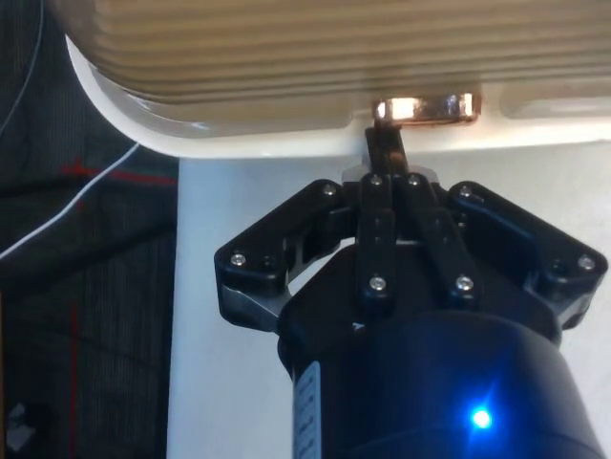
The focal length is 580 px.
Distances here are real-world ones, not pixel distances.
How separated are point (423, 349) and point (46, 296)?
4.777 ft

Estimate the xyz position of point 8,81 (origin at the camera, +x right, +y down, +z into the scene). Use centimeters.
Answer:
(-67.1, -35.4, 131.4)

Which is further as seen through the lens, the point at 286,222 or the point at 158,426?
the point at 158,426

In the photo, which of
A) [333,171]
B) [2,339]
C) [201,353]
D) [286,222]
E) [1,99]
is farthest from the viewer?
[2,339]

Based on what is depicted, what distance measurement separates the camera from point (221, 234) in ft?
1.541

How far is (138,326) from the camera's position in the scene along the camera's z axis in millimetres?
1373

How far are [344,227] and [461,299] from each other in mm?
62

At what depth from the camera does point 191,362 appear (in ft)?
1.647

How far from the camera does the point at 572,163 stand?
404mm

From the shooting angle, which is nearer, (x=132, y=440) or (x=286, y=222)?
(x=286, y=222)

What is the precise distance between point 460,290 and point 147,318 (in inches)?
51.24

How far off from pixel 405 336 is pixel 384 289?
0.68 inches

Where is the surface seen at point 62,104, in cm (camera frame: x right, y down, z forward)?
(-54.7, -30.2, 130.9)

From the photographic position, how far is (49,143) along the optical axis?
1.336 m

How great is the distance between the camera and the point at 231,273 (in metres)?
0.163

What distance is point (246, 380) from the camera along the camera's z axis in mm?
494

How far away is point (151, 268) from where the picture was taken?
1331 millimetres

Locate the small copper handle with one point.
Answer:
[425,108]
